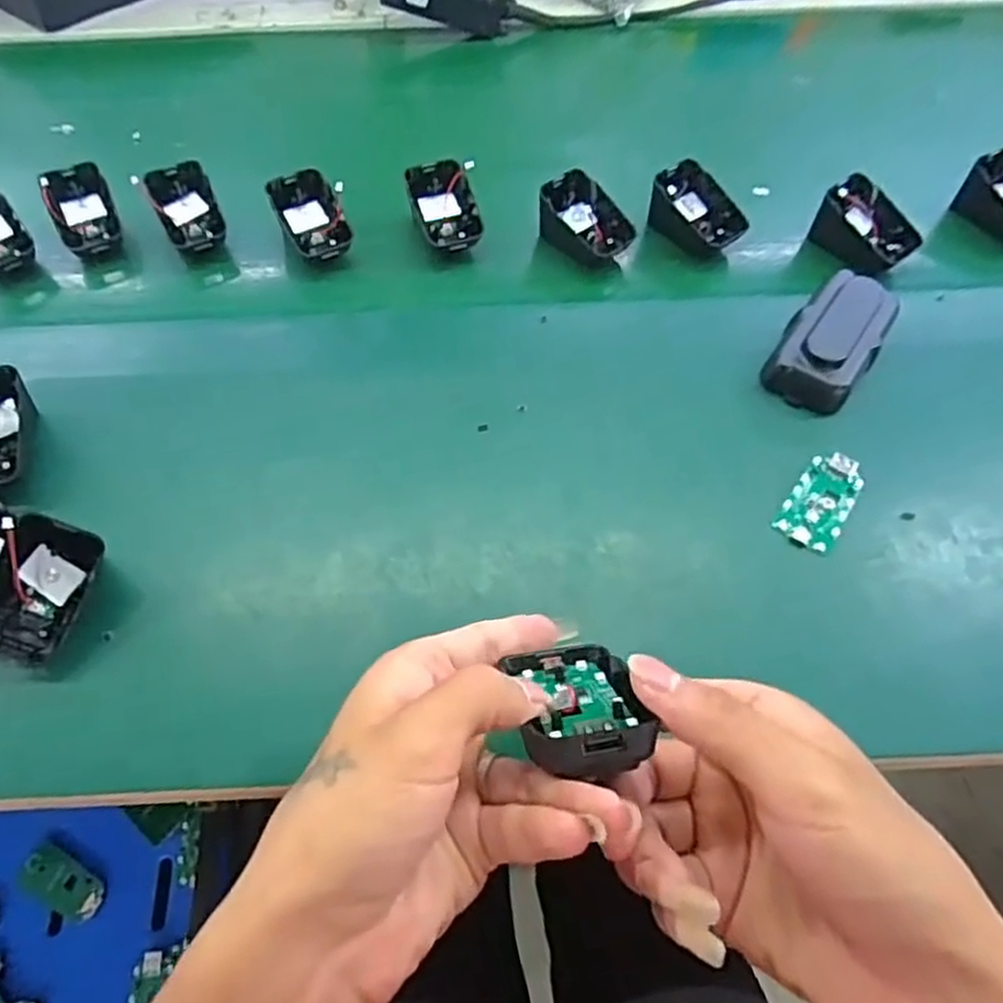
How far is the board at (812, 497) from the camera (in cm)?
41.1
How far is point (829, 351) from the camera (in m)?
0.444
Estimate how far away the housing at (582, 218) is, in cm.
52.5
